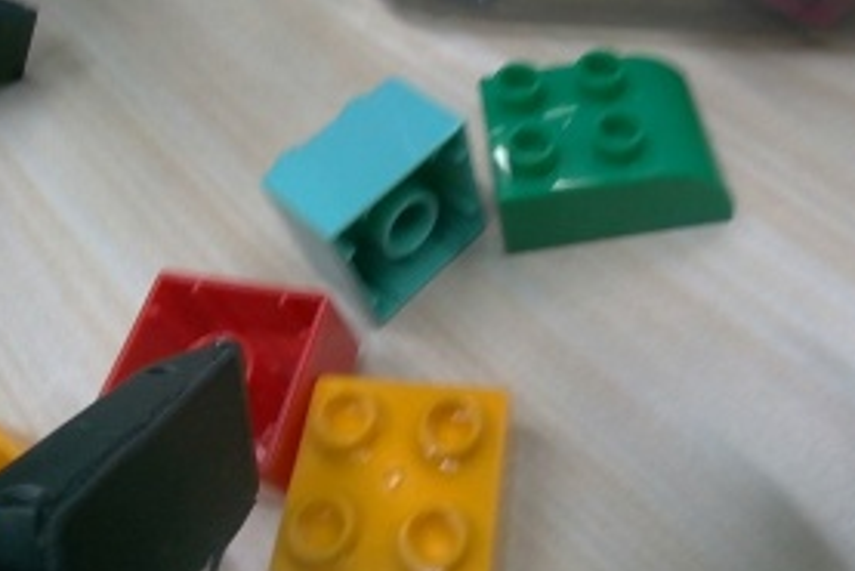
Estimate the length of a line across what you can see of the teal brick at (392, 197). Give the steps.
Actual size ≈ 3.6 cm
Endpoints: (327, 123), (448, 259)
Size in pixels = √((448 − 327)² + (259 − 123)²) = 182 px
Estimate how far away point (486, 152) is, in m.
0.15
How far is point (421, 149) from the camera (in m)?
0.11
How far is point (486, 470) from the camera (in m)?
0.10
